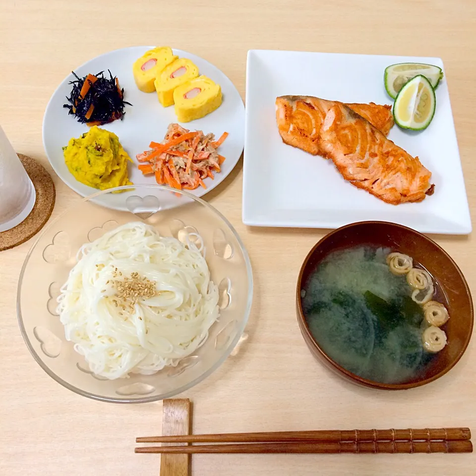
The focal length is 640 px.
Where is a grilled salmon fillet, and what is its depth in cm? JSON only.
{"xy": [352, 148], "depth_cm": 50.6}
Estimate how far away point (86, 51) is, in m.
0.574
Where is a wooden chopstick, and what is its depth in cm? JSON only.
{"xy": [324, 435], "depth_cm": 41.4}
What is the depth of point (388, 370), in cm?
42.2
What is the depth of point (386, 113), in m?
0.529
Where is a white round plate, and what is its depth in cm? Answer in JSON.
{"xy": [142, 120], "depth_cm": 53.4}
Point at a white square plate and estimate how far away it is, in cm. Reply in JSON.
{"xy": [316, 176], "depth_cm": 51.0}
